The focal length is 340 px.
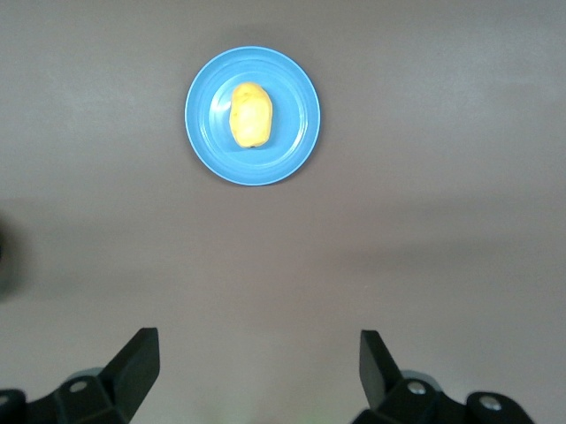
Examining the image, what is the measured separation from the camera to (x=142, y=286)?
576 mm

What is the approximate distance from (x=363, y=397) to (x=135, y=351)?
614 millimetres

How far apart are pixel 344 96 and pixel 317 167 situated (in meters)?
0.114

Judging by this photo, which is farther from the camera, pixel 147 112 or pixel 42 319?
pixel 42 319

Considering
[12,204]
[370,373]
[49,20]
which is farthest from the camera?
[12,204]

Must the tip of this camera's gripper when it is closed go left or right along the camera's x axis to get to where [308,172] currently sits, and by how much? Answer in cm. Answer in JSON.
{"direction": "right", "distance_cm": 4.7}

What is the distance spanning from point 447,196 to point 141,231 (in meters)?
0.501

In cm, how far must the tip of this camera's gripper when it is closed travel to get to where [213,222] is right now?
40.8

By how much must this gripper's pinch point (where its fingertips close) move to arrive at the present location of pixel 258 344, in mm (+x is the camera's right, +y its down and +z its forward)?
(-36, 173, 439)

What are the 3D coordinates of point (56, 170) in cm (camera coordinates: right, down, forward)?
(-36.1, -6.7, 53.5)

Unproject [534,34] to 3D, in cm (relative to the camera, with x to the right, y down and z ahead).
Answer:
(37.2, -26.6, 50.6)

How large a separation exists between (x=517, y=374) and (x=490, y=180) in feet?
1.213

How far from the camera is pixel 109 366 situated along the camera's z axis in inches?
4.60

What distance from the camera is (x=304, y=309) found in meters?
0.589

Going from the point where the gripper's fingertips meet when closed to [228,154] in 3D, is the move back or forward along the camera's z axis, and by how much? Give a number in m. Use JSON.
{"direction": "forward", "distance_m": 0.362}

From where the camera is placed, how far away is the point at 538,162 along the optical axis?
54.4 centimetres

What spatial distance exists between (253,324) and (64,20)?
55.2 cm

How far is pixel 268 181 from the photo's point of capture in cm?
52.6

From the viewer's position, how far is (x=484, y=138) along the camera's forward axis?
535mm

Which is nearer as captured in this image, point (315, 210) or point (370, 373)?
point (370, 373)

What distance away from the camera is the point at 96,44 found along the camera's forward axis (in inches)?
19.61

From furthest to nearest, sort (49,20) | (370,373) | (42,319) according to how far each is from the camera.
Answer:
(42,319), (49,20), (370,373)

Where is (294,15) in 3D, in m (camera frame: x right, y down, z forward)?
(0.014, -0.289, 0.496)

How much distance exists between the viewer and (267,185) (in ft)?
1.788

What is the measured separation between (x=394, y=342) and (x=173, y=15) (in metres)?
0.638

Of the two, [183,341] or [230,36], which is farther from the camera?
[183,341]

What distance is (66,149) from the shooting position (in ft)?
1.734
